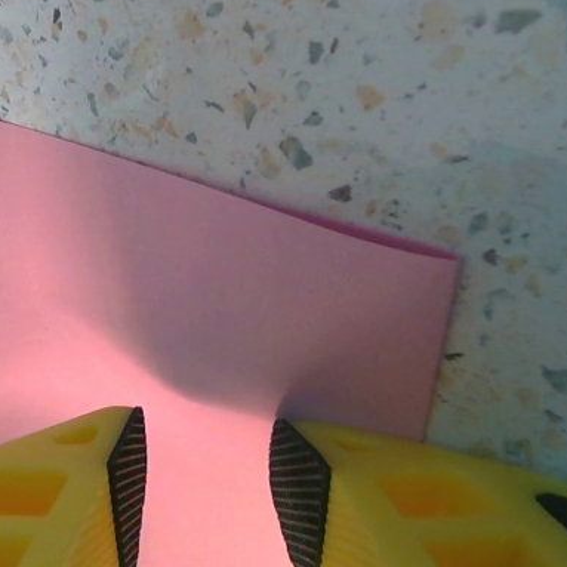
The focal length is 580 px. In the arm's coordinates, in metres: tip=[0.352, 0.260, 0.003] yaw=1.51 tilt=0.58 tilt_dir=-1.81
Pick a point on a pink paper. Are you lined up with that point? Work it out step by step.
Pink paper: pixel (116, 283)
Where the gripper would land: (232, 422)
Error right in the picture ≈ -0.024 m
Error up in the picture ≈ 0.020 m
Picture right, in the arm's axes = (cos(yaw), sin(yaw)) = (cos(1.51), sin(1.51)) = (0.061, 0.998)
Picture up, in the arm's axes = (-sin(yaw), cos(yaw)) = (-0.998, 0.061)
Move = error right × picture right + error up × picture up = -0.024 × (0.061, 0.998) + 0.020 × (-0.998, 0.061) = (-0.021, -0.023) m
Goal = tip + move = (0.352, 0.260) + (-0.021, -0.023) = (0.331, 0.237) m
Length of the move = √((-0.021)² + (-0.023)²) = 0.031 m
Lined up (within 0.02 m)? 0.031 ≥ 0.02, so no
